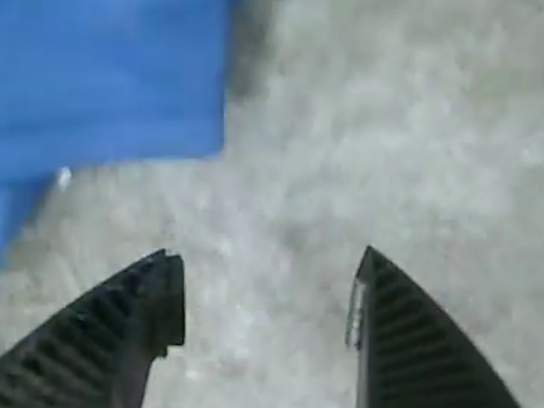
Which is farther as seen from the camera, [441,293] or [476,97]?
[441,293]

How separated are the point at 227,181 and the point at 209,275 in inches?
1.13

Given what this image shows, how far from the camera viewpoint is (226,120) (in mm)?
154

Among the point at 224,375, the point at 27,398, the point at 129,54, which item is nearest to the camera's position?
the point at 27,398

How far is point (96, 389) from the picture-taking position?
9.5cm

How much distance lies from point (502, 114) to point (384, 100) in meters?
0.026

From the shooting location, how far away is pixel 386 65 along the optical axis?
0.148 m

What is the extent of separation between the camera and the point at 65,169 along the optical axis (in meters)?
0.158

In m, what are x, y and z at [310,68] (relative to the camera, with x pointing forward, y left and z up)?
(0.148, -0.008, 0.030)

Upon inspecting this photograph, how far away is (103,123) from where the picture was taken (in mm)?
145

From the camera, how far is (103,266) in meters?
0.175

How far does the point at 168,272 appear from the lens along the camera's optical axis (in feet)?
0.421

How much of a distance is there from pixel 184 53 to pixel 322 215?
2.14 inches

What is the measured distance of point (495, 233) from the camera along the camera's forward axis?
6.72 inches

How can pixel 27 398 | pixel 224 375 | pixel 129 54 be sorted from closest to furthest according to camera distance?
pixel 27 398, pixel 129 54, pixel 224 375

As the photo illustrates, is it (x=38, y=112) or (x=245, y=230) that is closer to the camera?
(x=38, y=112)

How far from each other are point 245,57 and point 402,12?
34 mm

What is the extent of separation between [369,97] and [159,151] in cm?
4.8

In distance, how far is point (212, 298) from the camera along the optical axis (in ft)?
0.592

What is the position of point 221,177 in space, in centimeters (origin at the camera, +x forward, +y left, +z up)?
(16.2, 1.2, 0.6)

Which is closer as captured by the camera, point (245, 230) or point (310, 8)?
point (310, 8)

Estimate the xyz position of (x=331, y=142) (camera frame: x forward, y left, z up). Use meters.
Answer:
(0.157, -0.014, 0.014)

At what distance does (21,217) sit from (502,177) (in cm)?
11.5
